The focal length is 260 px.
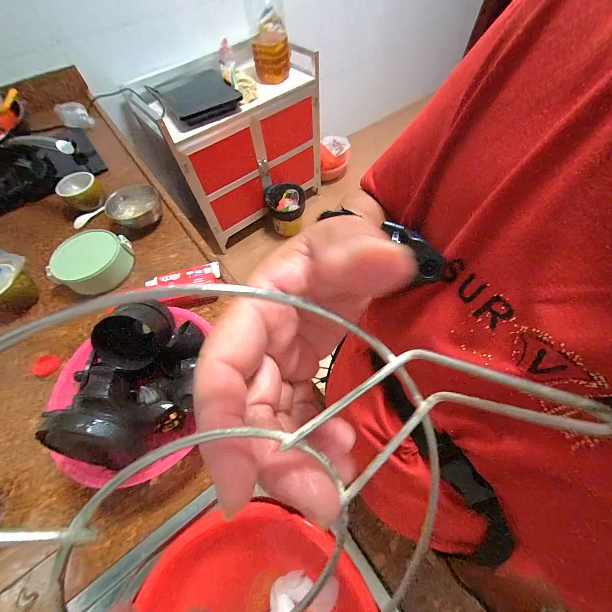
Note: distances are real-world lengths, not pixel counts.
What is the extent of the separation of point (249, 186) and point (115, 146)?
0.557 m

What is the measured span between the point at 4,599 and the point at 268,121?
1499 millimetres

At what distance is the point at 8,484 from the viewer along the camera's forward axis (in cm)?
41.9

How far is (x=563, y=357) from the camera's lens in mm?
129

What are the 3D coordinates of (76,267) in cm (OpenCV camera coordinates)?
(-47.9, -8.0, 54.8)

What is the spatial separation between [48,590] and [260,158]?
57.21 inches

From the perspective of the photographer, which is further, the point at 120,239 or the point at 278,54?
the point at 278,54

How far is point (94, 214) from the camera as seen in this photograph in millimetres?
697

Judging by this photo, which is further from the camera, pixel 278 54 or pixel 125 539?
pixel 278 54

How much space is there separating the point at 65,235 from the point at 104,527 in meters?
0.694

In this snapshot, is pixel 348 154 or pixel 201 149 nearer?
pixel 201 149

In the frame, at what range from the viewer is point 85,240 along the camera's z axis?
587 millimetres

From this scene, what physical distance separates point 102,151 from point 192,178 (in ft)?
1.064

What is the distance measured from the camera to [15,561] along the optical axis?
0.378 metres

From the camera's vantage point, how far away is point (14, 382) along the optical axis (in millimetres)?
503

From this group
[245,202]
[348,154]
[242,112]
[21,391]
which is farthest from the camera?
[348,154]

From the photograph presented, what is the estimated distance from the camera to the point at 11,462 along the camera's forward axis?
0.438 meters

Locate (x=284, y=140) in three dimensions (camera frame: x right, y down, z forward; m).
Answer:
(-0.110, -0.833, 1.317)

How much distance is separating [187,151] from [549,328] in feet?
4.246

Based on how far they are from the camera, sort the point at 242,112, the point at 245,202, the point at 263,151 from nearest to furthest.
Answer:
the point at 242,112 < the point at 263,151 < the point at 245,202

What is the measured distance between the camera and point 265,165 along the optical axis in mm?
1330

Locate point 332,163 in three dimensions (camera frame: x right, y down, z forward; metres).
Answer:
(0.170, -0.917, 1.683)

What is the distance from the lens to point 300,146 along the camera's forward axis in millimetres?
1409
